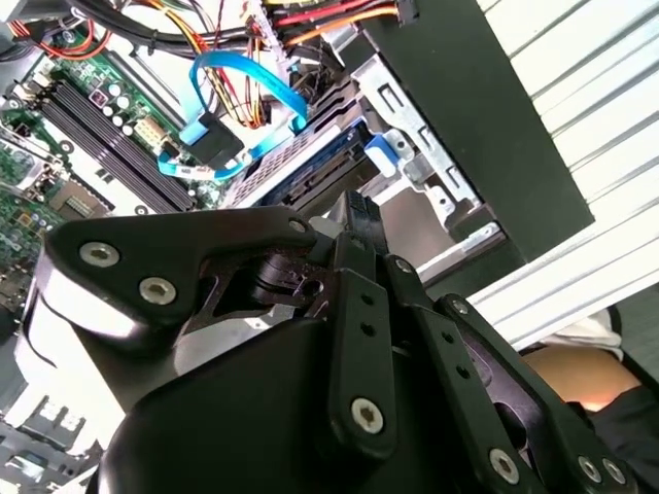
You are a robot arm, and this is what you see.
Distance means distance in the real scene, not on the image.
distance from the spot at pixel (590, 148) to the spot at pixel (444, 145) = 25.3 cm
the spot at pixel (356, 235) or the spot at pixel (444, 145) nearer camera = the spot at pixel (356, 235)
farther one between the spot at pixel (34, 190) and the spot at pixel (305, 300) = the spot at pixel (34, 190)
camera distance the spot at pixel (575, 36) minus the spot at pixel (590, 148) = -4.6 cm
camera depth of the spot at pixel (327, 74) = 27.8 cm
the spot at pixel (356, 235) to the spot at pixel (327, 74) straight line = 18.9 cm
